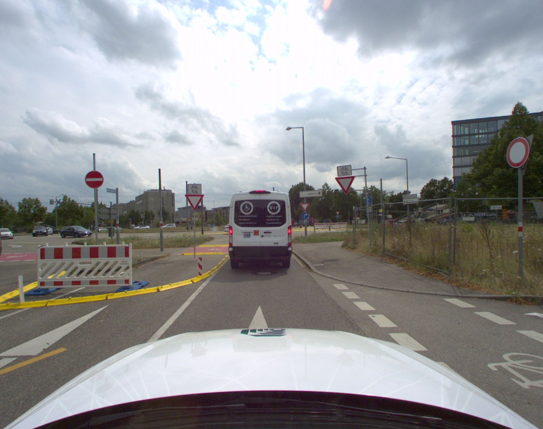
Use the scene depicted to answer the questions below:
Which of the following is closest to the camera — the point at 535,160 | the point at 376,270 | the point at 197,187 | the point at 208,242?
the point at 376,270

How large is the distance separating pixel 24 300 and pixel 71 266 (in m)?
5.06

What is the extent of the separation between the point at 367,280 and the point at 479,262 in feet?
8.21

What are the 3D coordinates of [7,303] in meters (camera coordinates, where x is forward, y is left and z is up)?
(4.90, 5.02, -1.66)

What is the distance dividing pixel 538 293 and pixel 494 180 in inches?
1342

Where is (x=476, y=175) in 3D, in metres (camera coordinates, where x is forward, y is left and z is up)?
(34.68, -24.87, 4.64)

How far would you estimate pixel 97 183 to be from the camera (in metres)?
8.93

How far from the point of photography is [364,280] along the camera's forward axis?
6.98 metres

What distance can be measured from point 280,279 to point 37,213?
79.5 metres

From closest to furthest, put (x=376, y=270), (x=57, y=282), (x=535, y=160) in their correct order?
(x=57, y=282) < (x=376, y=270) < (x=535, y=160)

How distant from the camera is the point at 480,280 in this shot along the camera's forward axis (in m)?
6.06

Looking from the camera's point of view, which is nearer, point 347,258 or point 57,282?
point 57,282

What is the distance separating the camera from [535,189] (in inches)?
1220

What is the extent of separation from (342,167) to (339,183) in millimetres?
709

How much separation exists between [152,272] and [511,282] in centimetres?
908

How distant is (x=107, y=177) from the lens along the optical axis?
9034mm

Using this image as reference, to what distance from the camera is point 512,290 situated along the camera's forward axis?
17.5 ft

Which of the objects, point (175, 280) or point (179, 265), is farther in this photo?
point (179, 265)

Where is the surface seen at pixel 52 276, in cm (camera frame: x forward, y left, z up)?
(753, 632, -177)

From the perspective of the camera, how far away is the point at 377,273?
299 inches

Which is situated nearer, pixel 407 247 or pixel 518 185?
pixel 407 247

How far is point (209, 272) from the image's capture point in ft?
26.0

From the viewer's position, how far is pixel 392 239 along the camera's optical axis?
9.52 m
